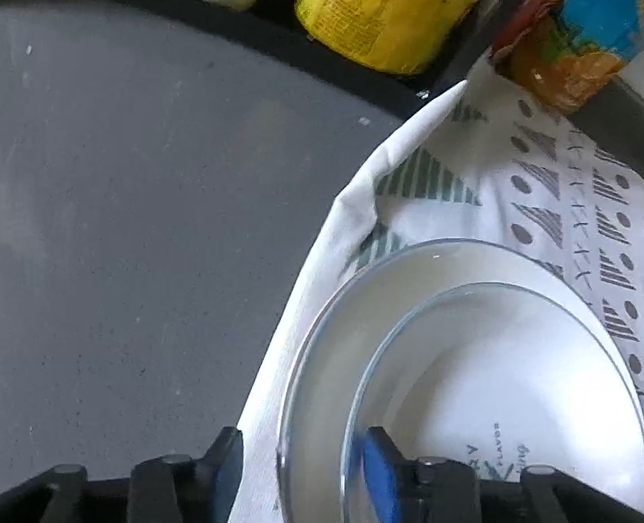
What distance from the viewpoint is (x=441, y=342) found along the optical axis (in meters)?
0.20

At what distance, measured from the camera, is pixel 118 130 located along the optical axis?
0.23 metres

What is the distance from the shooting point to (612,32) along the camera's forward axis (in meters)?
0.32

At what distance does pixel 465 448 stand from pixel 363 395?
0.06 m

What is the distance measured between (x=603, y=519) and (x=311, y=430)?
0.10 metres

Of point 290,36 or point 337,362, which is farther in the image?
point 290,36

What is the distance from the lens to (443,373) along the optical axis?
0.662 ft

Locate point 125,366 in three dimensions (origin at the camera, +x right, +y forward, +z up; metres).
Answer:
(-0.078, 0.183, -0.040)

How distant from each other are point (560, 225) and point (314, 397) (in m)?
0.25

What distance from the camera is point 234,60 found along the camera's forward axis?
0.28 meters

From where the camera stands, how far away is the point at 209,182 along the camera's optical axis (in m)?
0.24

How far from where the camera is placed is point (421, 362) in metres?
0.20

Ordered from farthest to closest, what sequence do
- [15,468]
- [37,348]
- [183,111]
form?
[183,111] → [37,348] → [15,468]

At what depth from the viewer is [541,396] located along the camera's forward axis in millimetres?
222

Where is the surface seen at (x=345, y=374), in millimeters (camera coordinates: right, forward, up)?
(8, 172, -40)

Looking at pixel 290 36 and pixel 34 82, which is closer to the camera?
pixel 34 82

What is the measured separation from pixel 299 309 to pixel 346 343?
41 mm
